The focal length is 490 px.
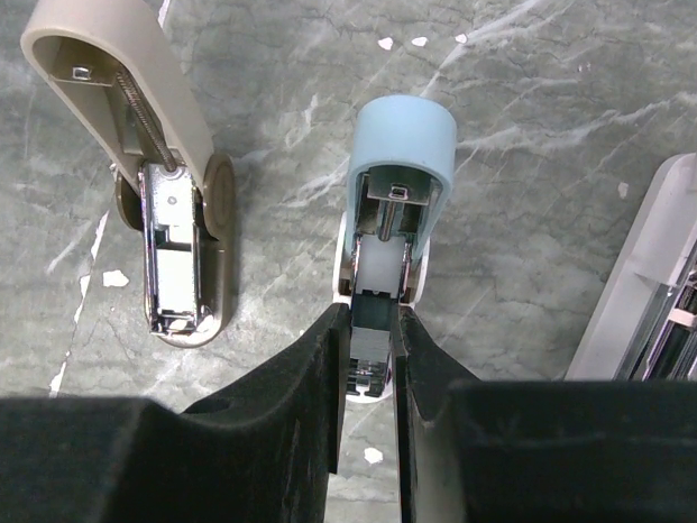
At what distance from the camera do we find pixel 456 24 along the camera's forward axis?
0.15m

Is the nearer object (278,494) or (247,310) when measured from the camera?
(278,494)

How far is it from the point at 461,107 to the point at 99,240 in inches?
5.14

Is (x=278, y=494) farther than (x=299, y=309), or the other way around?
(x=299, y=309)

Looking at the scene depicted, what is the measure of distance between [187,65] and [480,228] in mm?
110

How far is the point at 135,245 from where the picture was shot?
0.567 feet

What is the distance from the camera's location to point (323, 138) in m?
0.16

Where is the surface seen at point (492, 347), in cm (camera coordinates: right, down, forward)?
(5.2, 3.1, 17.2)

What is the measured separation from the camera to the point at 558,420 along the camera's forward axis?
0.03 metres

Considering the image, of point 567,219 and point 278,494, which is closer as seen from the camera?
point 278,494

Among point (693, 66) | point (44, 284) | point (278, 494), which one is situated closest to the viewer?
point (278, 494)

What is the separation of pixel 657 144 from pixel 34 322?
22.5 cm

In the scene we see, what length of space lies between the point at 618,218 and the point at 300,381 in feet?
0.43

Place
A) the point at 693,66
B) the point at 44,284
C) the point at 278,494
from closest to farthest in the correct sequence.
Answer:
the point at 278,494 → the point at 693,66 → the point at 44,284

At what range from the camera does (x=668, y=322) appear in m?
0.14

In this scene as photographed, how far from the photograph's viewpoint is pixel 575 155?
0.516 feet

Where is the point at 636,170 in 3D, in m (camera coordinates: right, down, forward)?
(0.098, -0.031, 0.157)

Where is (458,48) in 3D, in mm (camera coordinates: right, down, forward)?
(36, -69, 154)

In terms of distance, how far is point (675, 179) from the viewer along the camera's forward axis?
0.15 metres

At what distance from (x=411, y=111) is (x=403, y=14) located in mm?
77

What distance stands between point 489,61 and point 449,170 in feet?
0.25

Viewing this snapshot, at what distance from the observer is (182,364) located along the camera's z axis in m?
0.18

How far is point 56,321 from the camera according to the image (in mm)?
180
